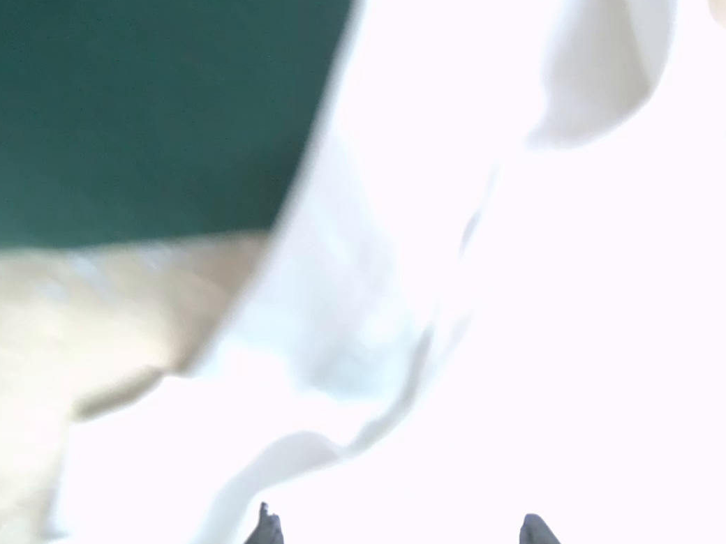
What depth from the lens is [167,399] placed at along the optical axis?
0.145 m

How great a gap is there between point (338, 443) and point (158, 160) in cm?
9.4

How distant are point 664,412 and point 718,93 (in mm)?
105

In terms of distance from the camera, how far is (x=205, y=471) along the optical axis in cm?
14.8

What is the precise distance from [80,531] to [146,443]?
31 mm

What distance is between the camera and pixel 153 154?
13.3 cm

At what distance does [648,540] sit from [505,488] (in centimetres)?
6.0

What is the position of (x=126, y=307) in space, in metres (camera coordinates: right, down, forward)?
(-0.067, 0.009, 0.141)

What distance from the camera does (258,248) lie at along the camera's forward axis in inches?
5.61

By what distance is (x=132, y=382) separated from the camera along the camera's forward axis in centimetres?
14.4

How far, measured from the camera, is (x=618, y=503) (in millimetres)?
159

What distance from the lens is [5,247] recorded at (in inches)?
5.31

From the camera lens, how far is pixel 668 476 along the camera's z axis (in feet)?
0.526

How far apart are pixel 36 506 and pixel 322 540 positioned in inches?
3.27

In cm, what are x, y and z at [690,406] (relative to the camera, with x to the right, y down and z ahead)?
(11.8, 4.5, 15.9)

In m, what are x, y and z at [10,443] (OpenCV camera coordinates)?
(-0.099, 0.045, 0.143)

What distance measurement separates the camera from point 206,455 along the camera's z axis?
0.147 metres

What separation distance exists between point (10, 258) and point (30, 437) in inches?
1.90
